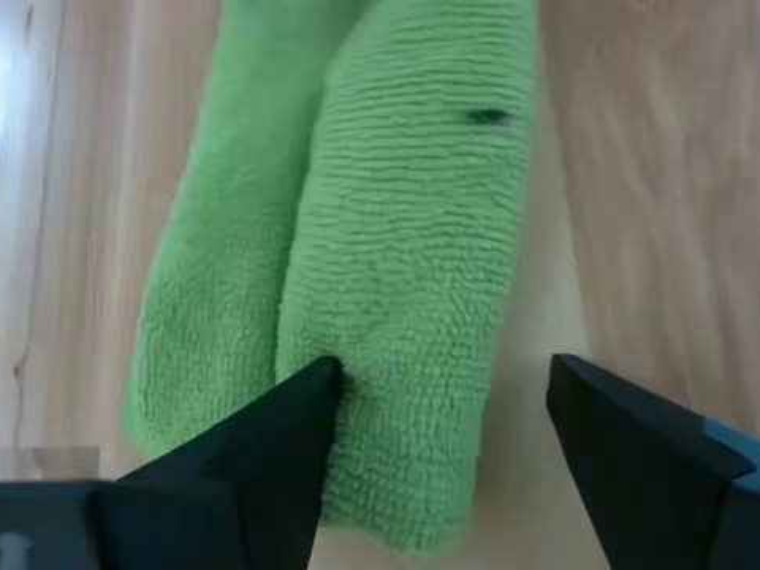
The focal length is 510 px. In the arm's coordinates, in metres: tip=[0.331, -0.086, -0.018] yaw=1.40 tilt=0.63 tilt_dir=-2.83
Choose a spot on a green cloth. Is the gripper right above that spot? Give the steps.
Green cloth: pixel (398, 216)
Going straight down, the gripper lands at: (441, 379)
Error right in the image: about -0.006 m
Error up in the image: about 0.033 m
Image right, in the arm's axes = (cos(yaw), sin(yaw)) = (cos(1.40), sin(1.40)) = (0.170, 0.985)
Image up, in the arm's axes = (-sin(yaw), cos(yaw)) = (-0.985, 0.170)
Move = error right * image right + error up * image up = -0.006 * (0.170, 0.985) + 0.033 * (-0.985, 0.170) = (-0.034, 0.000) m
New position = tip + move = (0.331, -0.086) + (-0.034, 0.000) = (0.297, -0.086) m
Length of the move = sqrt((-0.034)^2 + 0.000^2) = 0.034 m
Lined up (within 0.02 m)? 0.034 >= 0.02, so no
